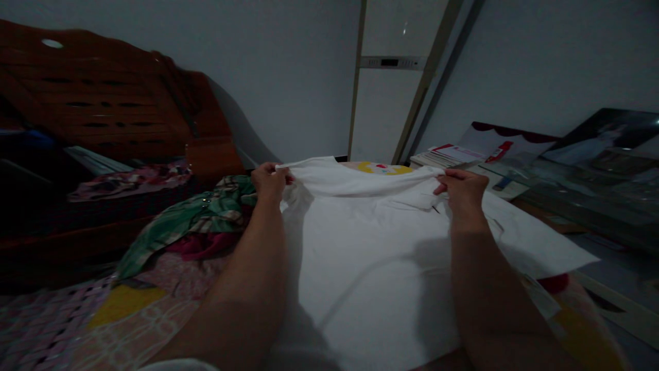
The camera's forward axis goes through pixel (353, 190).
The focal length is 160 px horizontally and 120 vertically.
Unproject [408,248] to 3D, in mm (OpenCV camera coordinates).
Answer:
(112, 157, 331)

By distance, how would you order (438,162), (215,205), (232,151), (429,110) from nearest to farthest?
(215,205) → (232,151) → (438,162) → (429,110)

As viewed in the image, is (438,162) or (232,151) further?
(438,162)

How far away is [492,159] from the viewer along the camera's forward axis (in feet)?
3.247

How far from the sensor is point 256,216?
0.287m

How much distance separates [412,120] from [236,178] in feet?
3.731

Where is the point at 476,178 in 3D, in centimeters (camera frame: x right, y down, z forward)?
(22.4, -2.8, 29.6)

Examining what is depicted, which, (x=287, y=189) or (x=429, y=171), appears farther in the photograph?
(x=287, y=189)

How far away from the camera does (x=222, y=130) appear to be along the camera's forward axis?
900 mm

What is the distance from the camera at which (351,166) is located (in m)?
0.695

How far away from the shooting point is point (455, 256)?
268mm

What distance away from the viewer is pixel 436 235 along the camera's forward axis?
35.7 centimetres

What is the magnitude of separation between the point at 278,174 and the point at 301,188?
93mm

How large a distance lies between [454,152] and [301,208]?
91.3cm

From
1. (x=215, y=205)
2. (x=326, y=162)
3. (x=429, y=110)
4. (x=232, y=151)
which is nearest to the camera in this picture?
(x=215, y=205)

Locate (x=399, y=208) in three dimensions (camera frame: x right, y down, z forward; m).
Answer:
(0.121, 0.065, 0.433)

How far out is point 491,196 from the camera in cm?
43.6

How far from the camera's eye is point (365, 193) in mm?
423

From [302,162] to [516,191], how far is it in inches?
37.74

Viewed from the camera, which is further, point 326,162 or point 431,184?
point 326,162

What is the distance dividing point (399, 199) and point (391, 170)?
243 millimetres

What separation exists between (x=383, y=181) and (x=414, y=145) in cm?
126.8

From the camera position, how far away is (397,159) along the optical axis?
1.291 m
